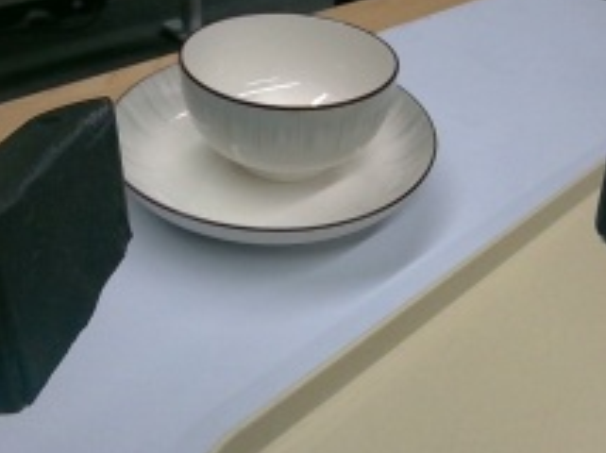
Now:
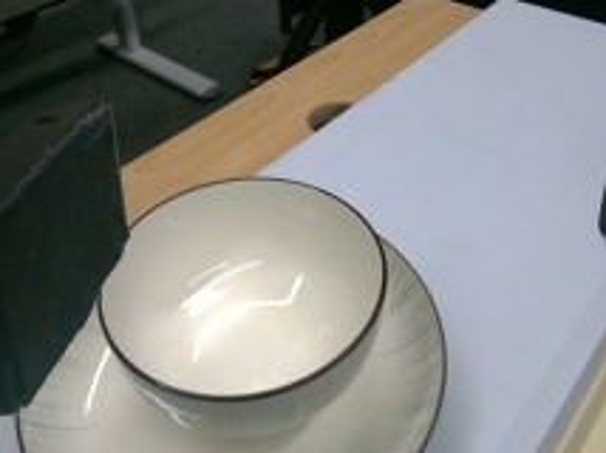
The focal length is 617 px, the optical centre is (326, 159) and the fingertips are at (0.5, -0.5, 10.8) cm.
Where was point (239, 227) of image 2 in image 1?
[289, 53]
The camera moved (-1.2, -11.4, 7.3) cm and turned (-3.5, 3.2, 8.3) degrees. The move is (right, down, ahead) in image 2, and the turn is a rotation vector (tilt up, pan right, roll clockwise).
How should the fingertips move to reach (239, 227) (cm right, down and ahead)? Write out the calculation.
In image 1: (289, 53)
Lens distortion: small
With the camera's turn undone = (289, 53) rotated by (3.5, -3.2, -8.3) degrees = (236, 22)
Disparity in y = 22 − 227 = -205 px
Pixels from centre = 22 − 159 = -137 px
Depth = (focal length × move down − pixels from centre × move ahead) / disparity = (617 × (-11.4) − (-137) × 7.3) / (-205) = (-7033.8 − (-1000.1)) / (-205) = -6033.7 / (-205) = 29.4 cm
Right of the camera = (x − centre x) × depth / focal length = (239 − 326) × 29.4 / 617 = -4.1 cm
Down from the camera = (y − centre y) × depth / focal length = (227 − 159) × 29.4 / 617 = 3.2 cm
Offset = (right, down, depth) − fingertips = (-4.1, 3.2, 29.4) − (0.5, -0.5, 10.8) = (-4.6, 3.7, 18.6) cm
If I closed now, would that point be between the fingertips? no
